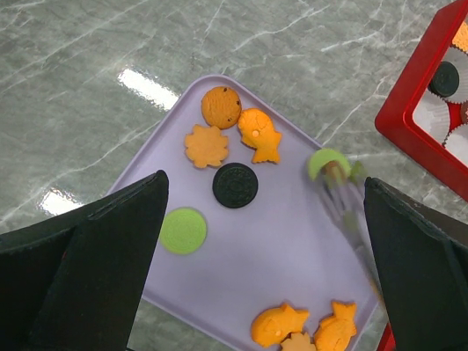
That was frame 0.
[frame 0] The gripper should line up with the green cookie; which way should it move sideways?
right
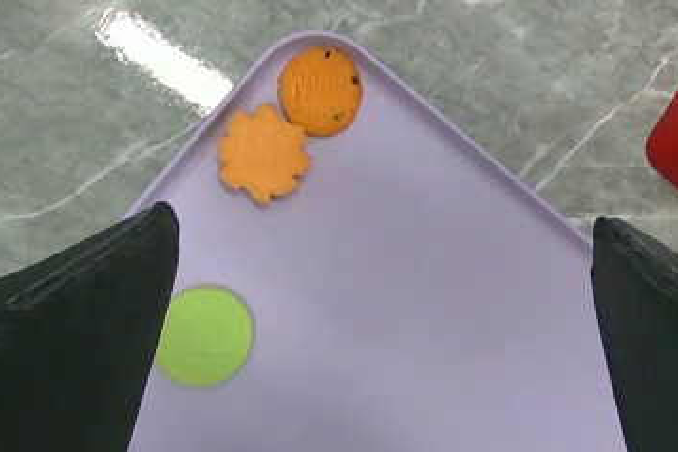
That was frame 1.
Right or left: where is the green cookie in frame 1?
left
